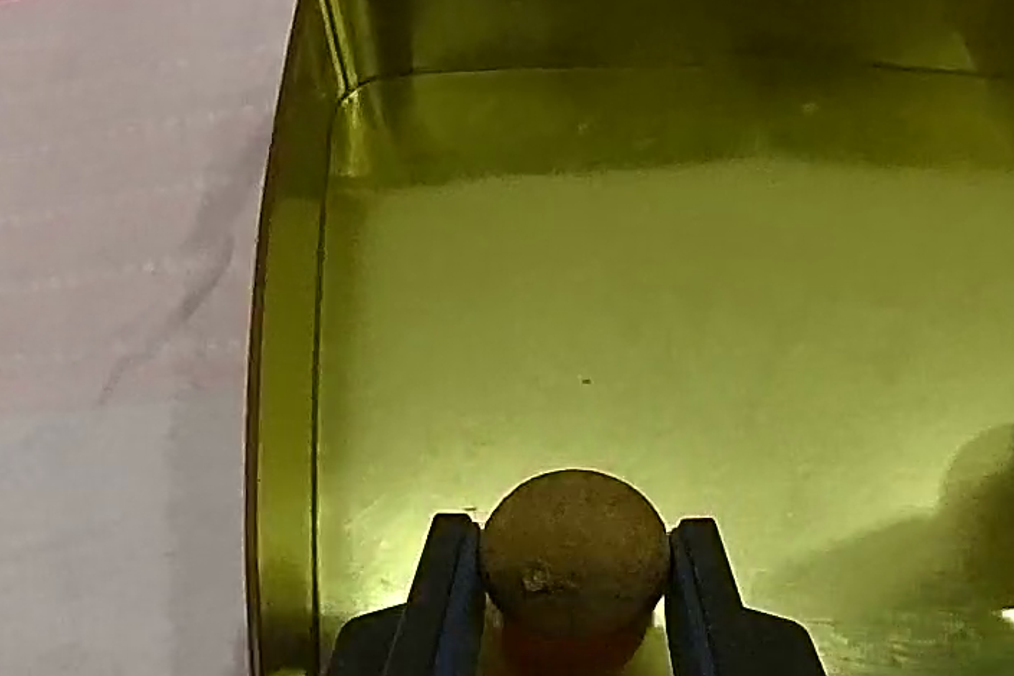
Give the pixel coordinates of a small brown round fruit. Answer "skip" if you can't see it.
(574, 548)

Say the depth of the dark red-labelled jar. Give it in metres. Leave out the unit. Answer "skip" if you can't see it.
skip

At which pixel can you see a gold metal tray, and how far away, in metres? Answer "skip" if you can't see it.
(711, 30), 0.206 m

